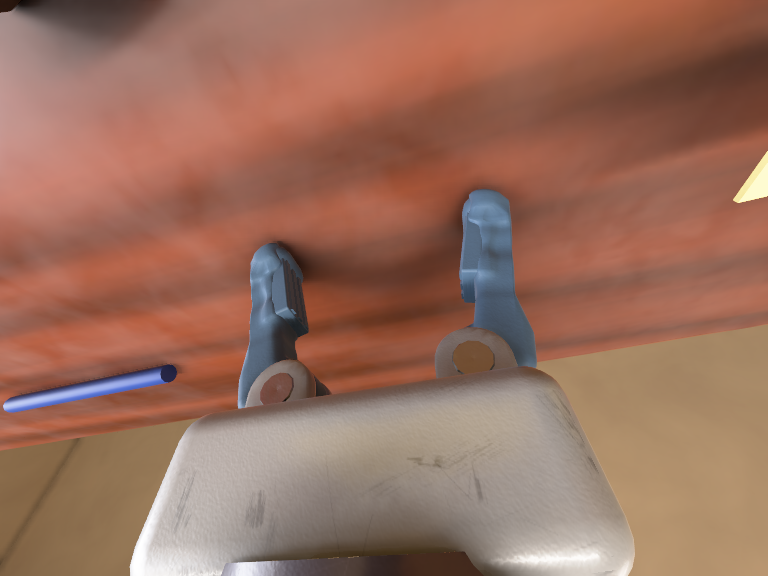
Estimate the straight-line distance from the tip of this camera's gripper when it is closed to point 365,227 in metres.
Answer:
0.006

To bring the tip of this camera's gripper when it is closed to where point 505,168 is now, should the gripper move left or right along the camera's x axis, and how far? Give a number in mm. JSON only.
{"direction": "right", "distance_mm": 48}

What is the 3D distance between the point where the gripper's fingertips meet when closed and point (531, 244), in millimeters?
72

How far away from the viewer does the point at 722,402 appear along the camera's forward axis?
121.5cm

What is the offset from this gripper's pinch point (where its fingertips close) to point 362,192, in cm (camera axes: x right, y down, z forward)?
(-0.4, -1.5, -1.4)

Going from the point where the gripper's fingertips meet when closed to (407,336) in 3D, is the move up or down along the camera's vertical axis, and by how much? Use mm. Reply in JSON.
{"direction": "down", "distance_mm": 53}

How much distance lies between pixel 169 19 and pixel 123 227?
0.079 m

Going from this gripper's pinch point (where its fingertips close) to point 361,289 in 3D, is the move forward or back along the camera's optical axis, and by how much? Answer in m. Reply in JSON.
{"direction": "forward", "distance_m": 0.025}

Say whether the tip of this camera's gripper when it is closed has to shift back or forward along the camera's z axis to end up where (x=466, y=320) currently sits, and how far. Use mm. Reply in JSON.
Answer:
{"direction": "forward", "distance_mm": 50}

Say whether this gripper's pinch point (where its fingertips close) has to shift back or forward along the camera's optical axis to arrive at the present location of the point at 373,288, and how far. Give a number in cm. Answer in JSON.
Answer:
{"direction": "forward", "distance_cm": 2.5}

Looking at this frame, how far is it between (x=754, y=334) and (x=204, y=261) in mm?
2229

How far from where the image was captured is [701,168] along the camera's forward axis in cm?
10.6

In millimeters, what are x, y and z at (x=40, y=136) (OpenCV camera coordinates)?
(-107, -47, 88)

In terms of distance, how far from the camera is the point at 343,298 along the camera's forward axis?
0.496 feet

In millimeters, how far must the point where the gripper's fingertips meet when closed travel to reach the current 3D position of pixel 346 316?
59

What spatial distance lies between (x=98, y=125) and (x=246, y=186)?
0.043 meters

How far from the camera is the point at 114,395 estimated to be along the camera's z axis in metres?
0.224

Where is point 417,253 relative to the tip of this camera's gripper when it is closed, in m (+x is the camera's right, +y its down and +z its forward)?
(0.019, 0.006, 0.009)

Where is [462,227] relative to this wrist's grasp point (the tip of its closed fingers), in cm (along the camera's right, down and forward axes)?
(3.8, -0.4, 0.0)

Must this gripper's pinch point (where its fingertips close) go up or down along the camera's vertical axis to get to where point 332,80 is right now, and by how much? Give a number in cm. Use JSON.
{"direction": "up", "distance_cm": 3.8}
